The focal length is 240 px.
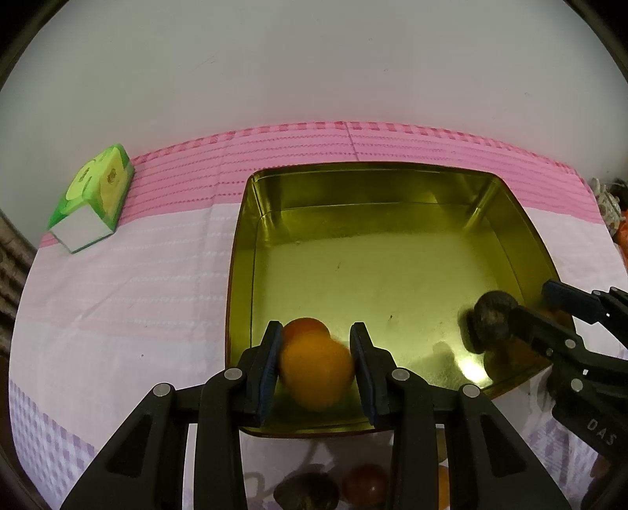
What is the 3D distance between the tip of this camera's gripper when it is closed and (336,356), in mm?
42

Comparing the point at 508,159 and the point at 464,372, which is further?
the point at 508,159

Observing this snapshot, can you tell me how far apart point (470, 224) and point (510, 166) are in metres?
0.20

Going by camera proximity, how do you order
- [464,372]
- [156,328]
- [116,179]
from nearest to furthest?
[464,372]
[156,328]
[116,179]

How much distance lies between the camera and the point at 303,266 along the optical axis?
184mm

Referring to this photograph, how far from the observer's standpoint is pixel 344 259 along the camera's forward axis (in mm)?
186

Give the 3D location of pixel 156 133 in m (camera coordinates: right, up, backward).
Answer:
(-0.249, 0.208, -0.276)

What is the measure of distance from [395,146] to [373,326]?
235mm

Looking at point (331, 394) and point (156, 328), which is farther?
point (156, 328)

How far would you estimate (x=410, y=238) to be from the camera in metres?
0.19

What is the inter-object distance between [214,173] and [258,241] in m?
0.13

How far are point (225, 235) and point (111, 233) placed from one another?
6.54 inches

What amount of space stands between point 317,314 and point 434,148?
0.908ft

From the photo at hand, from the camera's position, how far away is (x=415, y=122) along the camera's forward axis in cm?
29.5

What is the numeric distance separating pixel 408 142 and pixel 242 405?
333 mm

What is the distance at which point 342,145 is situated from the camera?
0.885 feet

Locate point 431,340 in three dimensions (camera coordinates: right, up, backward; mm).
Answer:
(82, -53, -149)

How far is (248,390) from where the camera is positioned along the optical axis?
72mm

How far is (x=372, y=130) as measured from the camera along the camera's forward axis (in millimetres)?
286

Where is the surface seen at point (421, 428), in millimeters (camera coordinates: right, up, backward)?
(30, -46, -51)

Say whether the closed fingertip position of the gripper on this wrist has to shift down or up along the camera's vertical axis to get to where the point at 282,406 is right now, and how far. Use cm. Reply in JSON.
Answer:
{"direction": "down", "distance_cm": 5.4}

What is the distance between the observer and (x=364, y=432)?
8.5cm

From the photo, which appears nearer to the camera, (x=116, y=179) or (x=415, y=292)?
(x=415, y=292)

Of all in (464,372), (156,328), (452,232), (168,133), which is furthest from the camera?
(168,133)

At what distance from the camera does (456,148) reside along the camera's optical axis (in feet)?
0.90

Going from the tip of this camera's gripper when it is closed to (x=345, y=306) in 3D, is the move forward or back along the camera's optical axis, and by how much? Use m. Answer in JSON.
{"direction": "forward", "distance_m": 0.035}

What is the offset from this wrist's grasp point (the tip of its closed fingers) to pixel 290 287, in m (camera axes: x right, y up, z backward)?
(-0.017, 0.018, -0.044)
